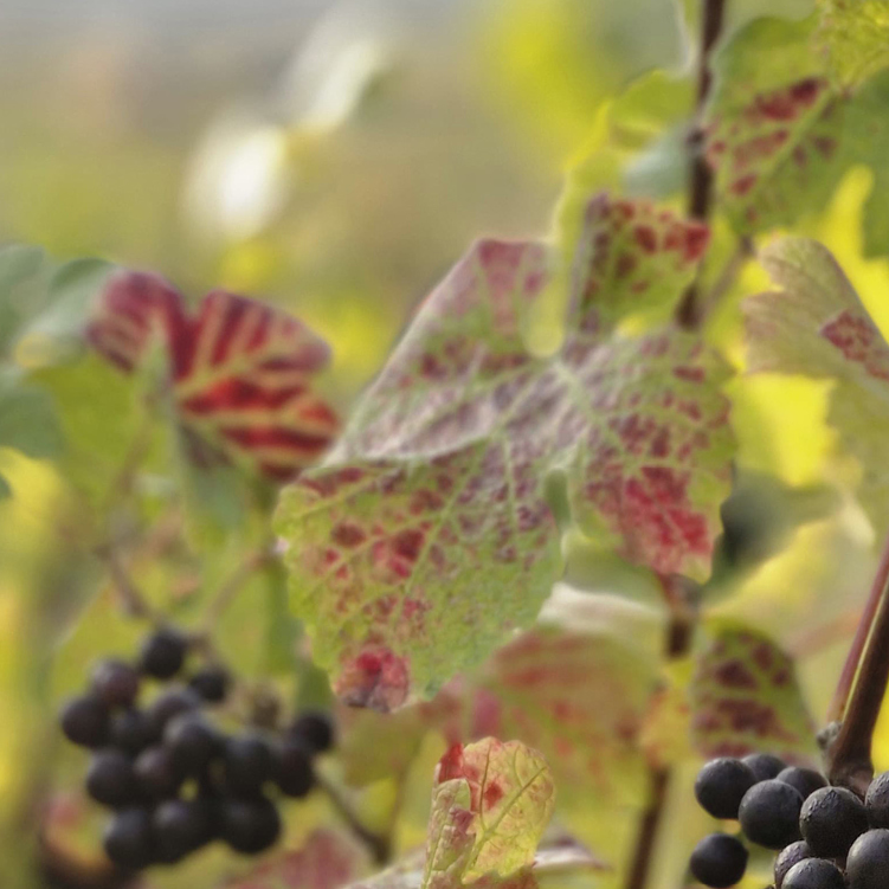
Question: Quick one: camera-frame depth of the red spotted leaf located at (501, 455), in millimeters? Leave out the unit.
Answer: 624

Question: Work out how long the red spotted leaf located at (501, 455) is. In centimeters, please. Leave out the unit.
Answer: 12.9

